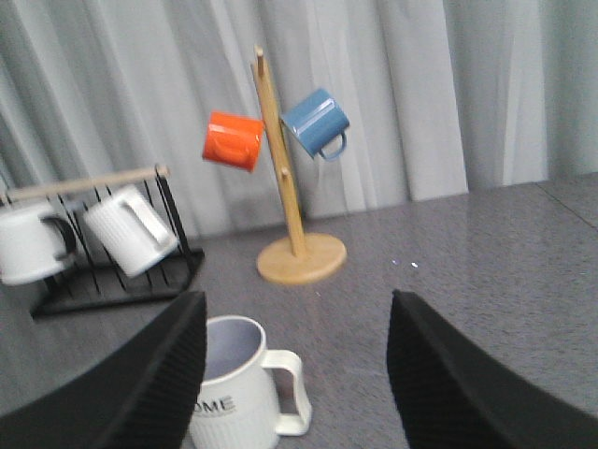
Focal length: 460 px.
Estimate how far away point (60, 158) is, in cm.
81.0
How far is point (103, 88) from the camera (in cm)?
76.5
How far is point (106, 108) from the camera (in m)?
0.780
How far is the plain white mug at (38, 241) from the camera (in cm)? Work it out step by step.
Actual size ≈ 10.9 cm
Edge pixels: (38, 201), (38, 280)
Size in the image = 280 - 201 = 79 px
Depth = focal length · actual size / size in the image = 460 · 10.9 / 79 = 63.5 cm
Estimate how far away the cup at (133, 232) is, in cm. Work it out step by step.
Actual size ≈ 10.5 cm
Edge pixels: (106, 198), (156, 262)
Size in the image = √((156 - 106)² + (262 - 198)²) = 81 px
Depth = focal length · actual size / size in the image = 460 · 10.5 / 81 = 59.6 cm
